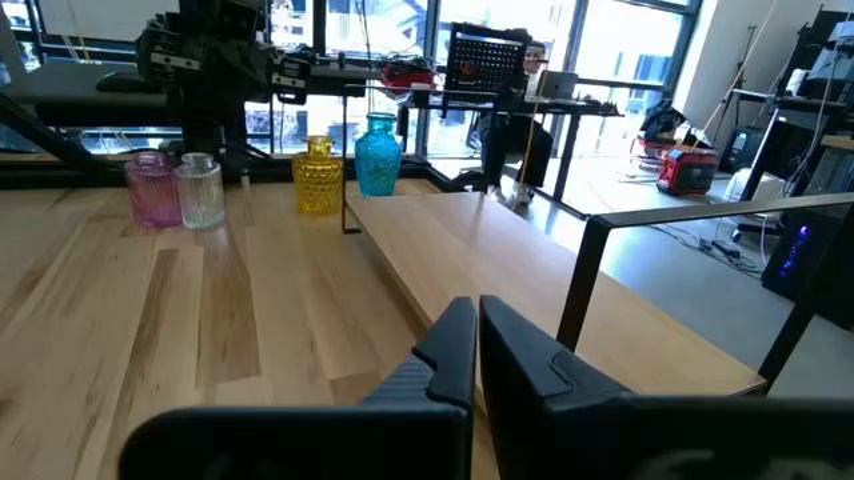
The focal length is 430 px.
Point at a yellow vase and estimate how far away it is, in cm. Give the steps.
Location: (318, 168)
Endpoints: (317, 136), (317, 214)
Size in pixels = 214 - 136 = 78 px
Physical size: about 11.2 cm
Distance = focal length * physical size / size in pixels = 430 * 11.2 / 78 = 61.7 cm
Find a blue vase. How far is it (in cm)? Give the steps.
Location: (378, 148)
Endpoints: (355, 155), (400, 155)
Size in pixels = 400 - 355 = 45 px
Physical size: about 6.8 cm
Distance = focal length * physical size / size in pixels = 430 * 6.8 / 45 = 65.0 cm
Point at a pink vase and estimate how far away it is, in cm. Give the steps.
Location: (150, 174)
Endpoints: (146, 152), (158, 227)
Size in pixels = sqrt((158 - 146)^2 + (227 - 152)^2) = 76 px
Physical size: about 8.9 cm
Distance = focal length * physical size / size in pixels = 430 * 8.9 / 76 = 50.4 cm
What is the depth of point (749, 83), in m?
4.308
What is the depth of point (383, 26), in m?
3.469
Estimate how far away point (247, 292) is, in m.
0.410
